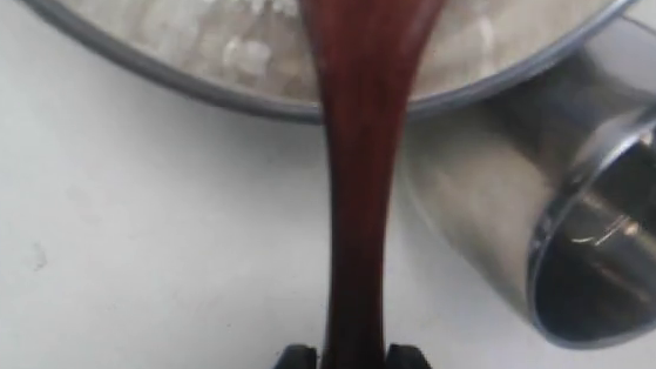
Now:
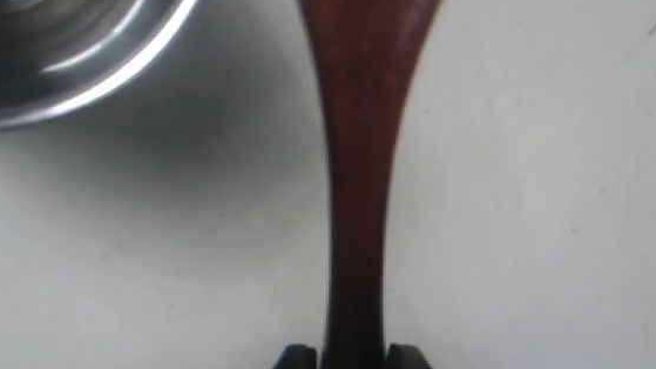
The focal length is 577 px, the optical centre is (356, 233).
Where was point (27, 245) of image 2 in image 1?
[398, 307]
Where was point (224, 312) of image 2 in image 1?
[472, 364]
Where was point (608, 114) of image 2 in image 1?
out of view
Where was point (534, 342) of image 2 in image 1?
out of view
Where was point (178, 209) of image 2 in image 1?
[483, 298]
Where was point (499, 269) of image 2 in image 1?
[645, 366]
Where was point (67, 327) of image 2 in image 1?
hidden
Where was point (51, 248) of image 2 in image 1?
[408, 311]
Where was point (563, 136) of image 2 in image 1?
out of view
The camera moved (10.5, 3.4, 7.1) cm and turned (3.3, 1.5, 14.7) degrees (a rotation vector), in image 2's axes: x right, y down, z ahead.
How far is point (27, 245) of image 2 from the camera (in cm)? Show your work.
In image 1: (398, 307)
Lens distortion: small
Corrected for the turn = (398, 307) rotated by (-3.3, -1.5, -14.7) degrees = (405, 329)
Disparity in x = 405 - 27 = 378 px
Pixels from centre = 405 - 356 = 49 px
Depth = (focal length · move right - pixels from centre · move ahead) / disparity = (577 · 10.5 - 49 · 7.1) / 378 = (6058.5 - 347.9) / 378 = 5710.6 / 378 = 15.1 cm
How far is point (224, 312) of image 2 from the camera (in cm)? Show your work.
In image 1: (472, 364)
Lens distortion: small
Corrected for the turn = (472, 364) rotated by (-3.3, -1.5, -14.7) degrees = (492, 366)
Disparity in x = 492 - 224 = 268 px
Pixels from centre = 492 - 356 = 136 px
Depth = (focal length · move right - pixels from centre · move ahead) / disparity = (577 · 10.5 - 136 · 7.1) / 268 = (6058.5 - 965.6) / 268 = 5092.9 / 268 = 19.0 cm
